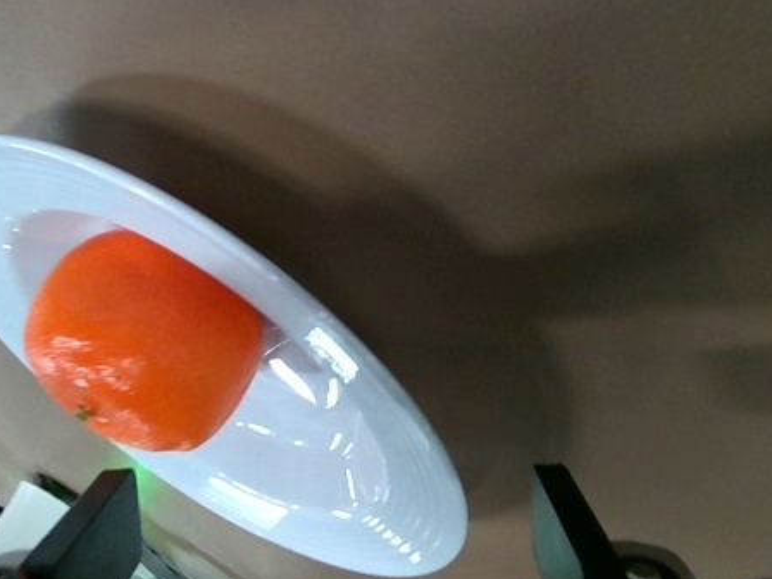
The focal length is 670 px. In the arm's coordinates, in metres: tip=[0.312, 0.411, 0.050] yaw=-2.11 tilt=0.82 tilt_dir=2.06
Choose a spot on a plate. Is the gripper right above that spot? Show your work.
Plate: at (326, 464)
Spot straight below the gripper: (382, 402)
Error right in the picture ≈ -0.032 m
Error up in the picture ≈ -0.093 m
Picture right, in the arm's axes = (cos(yaw), sin(yaw)) = (cos(-2.11), sin(-2.11)) = (-0.513, -0.858)
Picture up, in the arm's axes = (-sin(yaw), cos(yaw)) = (0.858, -0.513)
Move = error right · picture right + error up · picture up = -0.032 · (-0.513, -0.858) + (-0.093) · (0.858, -0.513) = (-0.063, 0.075) m
Target = tip + move = (0.312, 0.411) + (-0.063, 0.075) = (0.249, 0.486) m
Length of the move = √((-0.063)² + 0.075²) = 0.098 m
Lined up (within 0.02 m)? 0.098 ≥ 0.02, so no
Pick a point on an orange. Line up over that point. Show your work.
Orange: at (145, 347)
Spot straight below the gripper: (382, 402)
Error right in the picture ≈ -0.070 m
Error up in the picture ≈ -0.002 m
Picture right, in the arm's axes = (cos(yaw), sin(yaw)) = (cos(-2.11), sin(-2.11)) = (-0.513, -0.858)
Picture up, in the arm's axes = (-sin(yaw), cos(yaw)) = (0.858, -0.513)
Move = error right · picture right + error up · picture up = -0.070 · (-0.513, -0.858) + (-0.002) · (0.858, -0.513) = (0.034, 0.061) m
Target = tip + move = (0.312, 0.411) + (0.034, 0.061) = (0.346, 0.472) m
Length of the move = √(0.034² + 0.061²) = 0.070 m
Lined up to begin with (within 0.02 m)? 0.070 ≥ 0.02, so no
